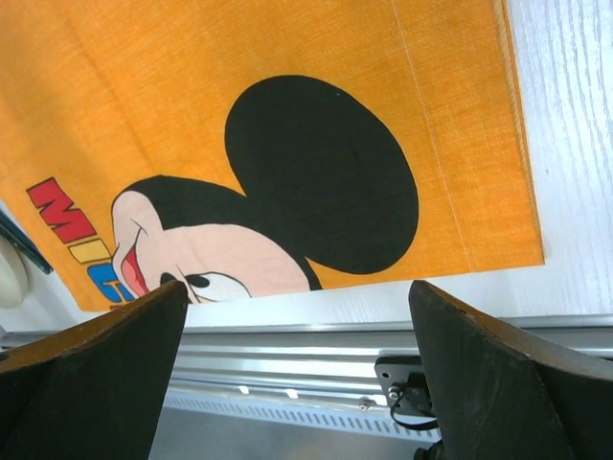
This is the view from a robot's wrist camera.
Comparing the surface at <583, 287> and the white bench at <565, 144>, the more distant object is the surface at <583, 287>.
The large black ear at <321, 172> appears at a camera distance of 0.275 m.
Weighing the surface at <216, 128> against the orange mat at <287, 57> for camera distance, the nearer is the orange mat at <287, 57>.
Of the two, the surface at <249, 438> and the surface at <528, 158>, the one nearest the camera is the surface at <528, 158>.
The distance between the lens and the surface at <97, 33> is 0.287 m.
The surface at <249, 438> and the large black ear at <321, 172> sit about 0.441 m from each other.
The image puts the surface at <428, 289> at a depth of 0.129 m.
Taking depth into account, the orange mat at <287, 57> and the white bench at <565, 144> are 0.173 m apart.
